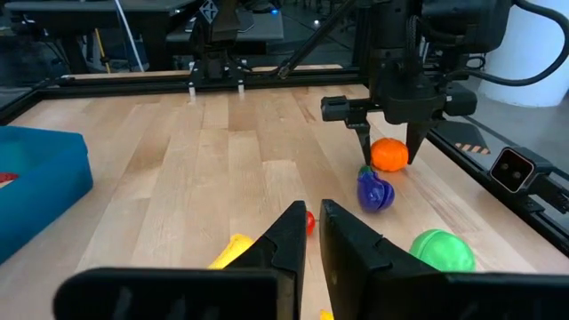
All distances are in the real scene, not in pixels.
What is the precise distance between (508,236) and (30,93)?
0.835 metres

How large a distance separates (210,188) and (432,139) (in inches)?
14.59

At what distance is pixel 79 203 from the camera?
337 millimetres

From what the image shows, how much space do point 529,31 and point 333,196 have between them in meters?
3.343

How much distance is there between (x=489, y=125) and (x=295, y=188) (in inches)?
107.48

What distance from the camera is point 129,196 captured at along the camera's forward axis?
348 mm

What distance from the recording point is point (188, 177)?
382 mm

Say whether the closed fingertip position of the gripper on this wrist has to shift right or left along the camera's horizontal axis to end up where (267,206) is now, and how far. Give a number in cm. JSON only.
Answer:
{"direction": "left", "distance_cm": 3.3}

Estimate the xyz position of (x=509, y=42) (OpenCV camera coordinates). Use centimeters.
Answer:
(213.5, -115.6, 272.8)

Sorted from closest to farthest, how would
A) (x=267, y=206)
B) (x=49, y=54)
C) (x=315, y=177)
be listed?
(x=267, y=206)
(x=315, y=177)
(x=49, y=54)

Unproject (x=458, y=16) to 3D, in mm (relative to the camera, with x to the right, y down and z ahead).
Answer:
(162, -138, 269)

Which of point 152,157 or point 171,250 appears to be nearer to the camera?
point 171,250

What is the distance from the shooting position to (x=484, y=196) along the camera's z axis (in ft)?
1.183

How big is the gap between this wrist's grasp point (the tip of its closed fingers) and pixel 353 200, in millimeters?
251

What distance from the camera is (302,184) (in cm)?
37.5

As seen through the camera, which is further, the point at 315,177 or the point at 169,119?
the point at 169,119

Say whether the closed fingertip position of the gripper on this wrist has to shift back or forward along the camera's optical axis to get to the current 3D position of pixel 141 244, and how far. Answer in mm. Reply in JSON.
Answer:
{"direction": "forward", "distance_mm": 178}

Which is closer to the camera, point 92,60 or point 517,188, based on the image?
point 517,188

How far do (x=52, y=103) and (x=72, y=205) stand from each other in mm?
385

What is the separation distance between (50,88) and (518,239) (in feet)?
2.775

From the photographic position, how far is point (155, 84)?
64.8cm

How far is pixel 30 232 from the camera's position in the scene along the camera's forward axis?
0.288m

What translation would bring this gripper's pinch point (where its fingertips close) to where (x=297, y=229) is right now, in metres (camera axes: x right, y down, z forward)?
(-0.007, -0.001, -0.032)

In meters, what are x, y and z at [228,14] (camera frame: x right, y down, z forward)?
(-0.114, -0.290, 0.561)

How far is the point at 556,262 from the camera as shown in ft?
0.910

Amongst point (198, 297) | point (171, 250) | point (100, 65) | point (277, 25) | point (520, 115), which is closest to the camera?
point (198, 297)

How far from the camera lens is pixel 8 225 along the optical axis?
0.866ft
